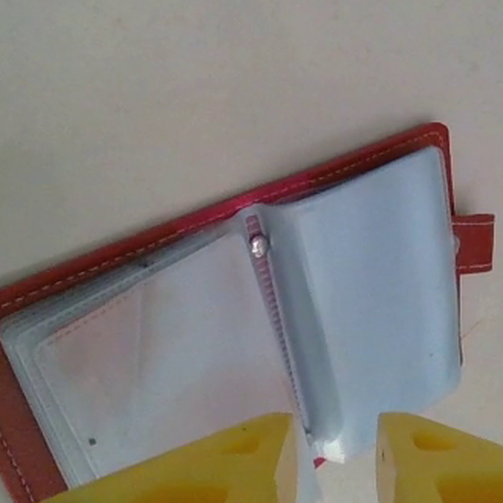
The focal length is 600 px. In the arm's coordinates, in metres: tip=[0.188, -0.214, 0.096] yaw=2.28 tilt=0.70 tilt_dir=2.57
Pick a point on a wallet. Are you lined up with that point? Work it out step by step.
Wallet: pixel (300, 297)
Spot straight below the gripper: (152, 305)
Offset right in the picture ≈ 0.044 m
Offset up in the picture ≈ -0.009 m
Picture right, in the arm's axes = (cos(yaw), sin(yaw)) = (cos(2.28), sin(2.28)) = (-0.651, 0.759)
Picture up, in the arm's axes = (-sin(yaw), cos(yaw)) = (-0.759, -0.651)
Move = offset right × picture right + offset up × picture up = 0.044 × (-0.651, 0.759) + (-0.009) × (-0.759, -0.651) = (-0.022, 0.039) m
Target = tip + move = (0.188, -0.214) + (-0.022, 0.039) = (0.166, -0.175) m
Length of the move = √((-0.022)² + 0.039²) = 0.045 m
Lined up (within 0.02 m)? 0.045 ≥ 0.02, so no
